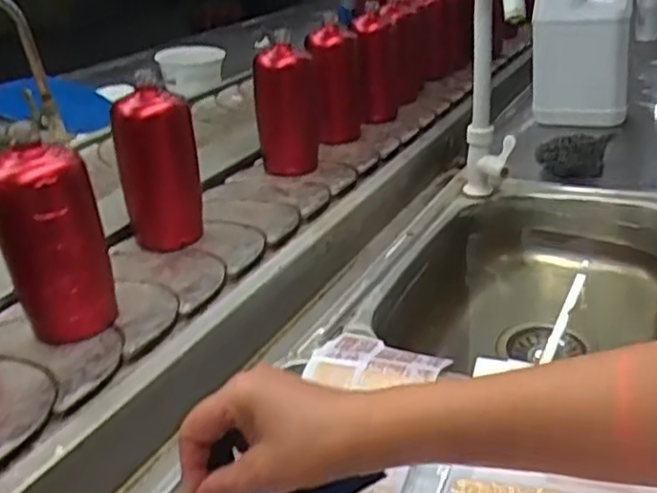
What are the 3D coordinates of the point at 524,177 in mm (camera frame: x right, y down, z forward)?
(270, -95, 988)

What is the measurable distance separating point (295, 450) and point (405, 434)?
0.206 feet

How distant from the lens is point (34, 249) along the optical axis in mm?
630

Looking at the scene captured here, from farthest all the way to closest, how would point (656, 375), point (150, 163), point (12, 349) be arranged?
point (150, 163) → point (12, 349) → point (656, 375)

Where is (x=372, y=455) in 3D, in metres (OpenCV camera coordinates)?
(0.025, 0.118, 0.412)

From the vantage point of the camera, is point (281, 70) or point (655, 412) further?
point (281, 70)

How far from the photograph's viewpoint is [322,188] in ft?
3.128

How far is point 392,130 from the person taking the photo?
1191 mm

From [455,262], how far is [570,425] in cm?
54.3

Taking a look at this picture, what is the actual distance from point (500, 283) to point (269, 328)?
1.011 feet

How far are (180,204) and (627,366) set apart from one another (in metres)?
0.581

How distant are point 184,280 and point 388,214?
34.4cm

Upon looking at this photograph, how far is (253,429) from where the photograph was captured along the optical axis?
1.369 feet

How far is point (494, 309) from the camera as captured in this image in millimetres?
925

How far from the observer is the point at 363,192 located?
937mm

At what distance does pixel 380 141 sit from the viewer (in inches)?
45.63

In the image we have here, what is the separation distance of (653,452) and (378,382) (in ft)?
0.840

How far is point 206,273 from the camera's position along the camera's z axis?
2.499 ft

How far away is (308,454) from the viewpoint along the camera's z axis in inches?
16.20

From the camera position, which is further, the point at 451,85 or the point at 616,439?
the point at 451,85

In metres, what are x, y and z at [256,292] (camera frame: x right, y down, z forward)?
(-0.071, 0.046, 0.732)

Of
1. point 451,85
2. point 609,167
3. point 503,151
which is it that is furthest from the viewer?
point 451,85

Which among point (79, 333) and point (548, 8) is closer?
point (79, 333)
